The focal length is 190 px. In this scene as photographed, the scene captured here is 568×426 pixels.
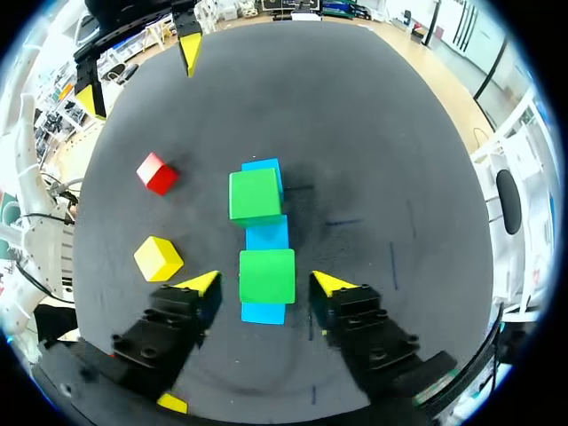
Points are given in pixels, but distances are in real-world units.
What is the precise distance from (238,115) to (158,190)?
0.13m

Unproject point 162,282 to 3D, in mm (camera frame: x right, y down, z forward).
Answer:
(-110, 76, 155)

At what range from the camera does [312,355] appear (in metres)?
0.12

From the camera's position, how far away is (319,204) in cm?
16.4

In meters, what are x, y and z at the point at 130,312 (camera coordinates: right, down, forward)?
(-0.165, 0.123, 0.145)

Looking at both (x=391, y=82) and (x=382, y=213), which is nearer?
(x=382, y=213)

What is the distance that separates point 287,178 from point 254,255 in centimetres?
9.5

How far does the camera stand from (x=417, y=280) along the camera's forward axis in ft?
0.43

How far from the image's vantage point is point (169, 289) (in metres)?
0.07

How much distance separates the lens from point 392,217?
152mm

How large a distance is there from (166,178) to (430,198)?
289 millimetres

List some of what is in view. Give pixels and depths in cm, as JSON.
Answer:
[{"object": "green cube", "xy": [267, 276], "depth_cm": 9.5}]

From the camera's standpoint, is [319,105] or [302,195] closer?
[302,195]

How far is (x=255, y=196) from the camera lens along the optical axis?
11.0cm

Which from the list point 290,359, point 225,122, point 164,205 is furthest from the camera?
point 225,122

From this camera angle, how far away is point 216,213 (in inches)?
6.71

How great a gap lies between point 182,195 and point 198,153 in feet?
0.17

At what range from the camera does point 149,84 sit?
268mm
